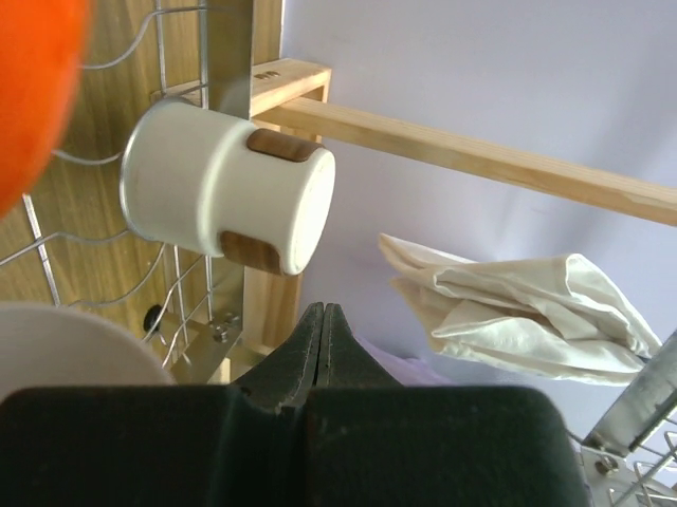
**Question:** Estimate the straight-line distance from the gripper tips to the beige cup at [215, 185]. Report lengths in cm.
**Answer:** 7.7

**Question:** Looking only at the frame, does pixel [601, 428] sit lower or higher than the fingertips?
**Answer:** lower

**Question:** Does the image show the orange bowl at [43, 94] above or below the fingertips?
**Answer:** above

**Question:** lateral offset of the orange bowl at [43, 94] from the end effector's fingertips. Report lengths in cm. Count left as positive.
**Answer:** +3.2

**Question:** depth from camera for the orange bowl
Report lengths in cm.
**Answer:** 5.3

